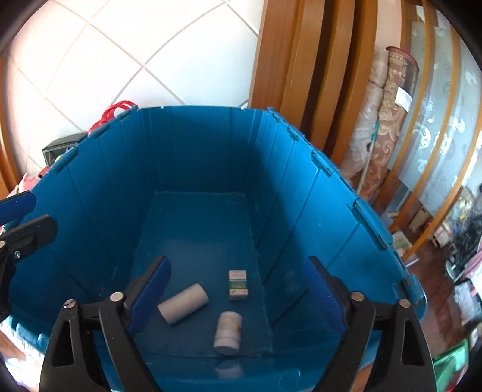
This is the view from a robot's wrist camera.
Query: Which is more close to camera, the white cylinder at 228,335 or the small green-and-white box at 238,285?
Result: the white cylinder
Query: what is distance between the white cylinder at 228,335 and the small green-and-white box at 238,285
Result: roughly 11.3 cm
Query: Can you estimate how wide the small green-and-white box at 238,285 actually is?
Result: roughly 3.8 cm
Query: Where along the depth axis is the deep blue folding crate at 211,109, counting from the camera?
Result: roughly 46.0 cm
